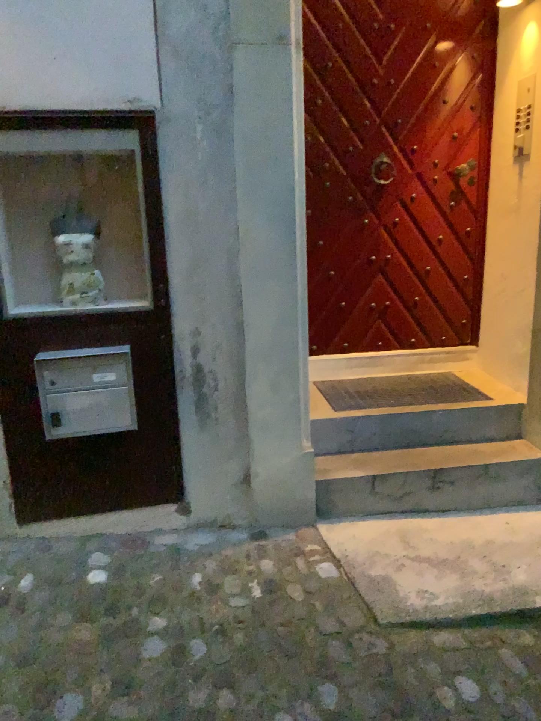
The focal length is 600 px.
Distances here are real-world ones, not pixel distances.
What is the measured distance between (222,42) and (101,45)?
0.41 metres

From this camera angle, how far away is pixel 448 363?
3369 mm

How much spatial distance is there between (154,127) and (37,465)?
52.1 inches

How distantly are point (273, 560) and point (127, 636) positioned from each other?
0.63 metres

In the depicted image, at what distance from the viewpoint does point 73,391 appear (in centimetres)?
217

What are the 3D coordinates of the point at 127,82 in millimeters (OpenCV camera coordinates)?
(-486, -923, 2035)

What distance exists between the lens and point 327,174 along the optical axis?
3.16 meters

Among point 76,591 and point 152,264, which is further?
point 152,264

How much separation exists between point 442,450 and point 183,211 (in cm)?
155

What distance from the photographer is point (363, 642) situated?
1.89 metres

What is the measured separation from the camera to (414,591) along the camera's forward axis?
2.10 m

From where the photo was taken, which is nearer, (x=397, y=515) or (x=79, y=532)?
(x=79, y=532)

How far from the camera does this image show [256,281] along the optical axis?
2.28m

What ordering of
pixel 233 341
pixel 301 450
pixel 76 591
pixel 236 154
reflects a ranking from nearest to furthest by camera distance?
pixel 76 591 < pixel 236 154 < pixel 233 341 < pixel 301 450

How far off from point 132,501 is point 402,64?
2.53m

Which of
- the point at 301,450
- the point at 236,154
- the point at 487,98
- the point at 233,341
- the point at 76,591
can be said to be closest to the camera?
the point at 76,591

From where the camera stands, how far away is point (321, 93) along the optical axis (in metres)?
3.07

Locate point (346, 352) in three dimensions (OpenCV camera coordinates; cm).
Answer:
(44, 0, 341)

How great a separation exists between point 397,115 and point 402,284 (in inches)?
35.2

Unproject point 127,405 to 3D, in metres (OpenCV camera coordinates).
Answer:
(-0.53, 0.20, 2.23)

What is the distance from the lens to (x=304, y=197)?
3125mm

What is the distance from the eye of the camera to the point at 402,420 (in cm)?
283
